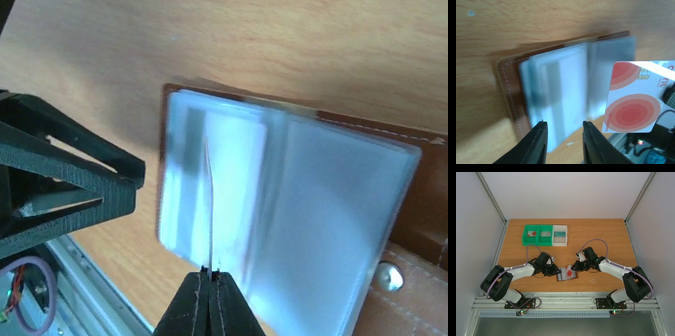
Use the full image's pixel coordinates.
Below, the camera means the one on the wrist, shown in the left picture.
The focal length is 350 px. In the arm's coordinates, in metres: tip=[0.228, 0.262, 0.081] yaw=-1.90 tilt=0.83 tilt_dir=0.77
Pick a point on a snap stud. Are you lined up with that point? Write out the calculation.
Snap stud: at (385, 276)
Where the gripper would land if it went straight down: (304, 244)
Offset right in the image ≈ 0.029 m
Offset up in the image ≈ -0.003 m
Image right, in the arm's axes = (cos(yaw), sin(yaw)) = (cos(-1.90), sin(-1.90)) = (-0.323, -0.946)
Image up, in the arm's axes = (-sin(yaw), cos(yaw)) = (0.946, -0.323)
Move = offset right · image right + offset up · image up = 0.029 · (-0.323, -0.946) + (-0.003) · (0.946, -0.323) = (-0.012, -0.026) m
Goal = tip + move = (0.228, 0.262) + (-0.012, -0.026) = (0.216, 0.236) m
Distance to move = √((-0.012)² + (-0.026)²) = 0.029 m
Lined up (within 0.02 m)? 0.029 ≥ 0.02, so no
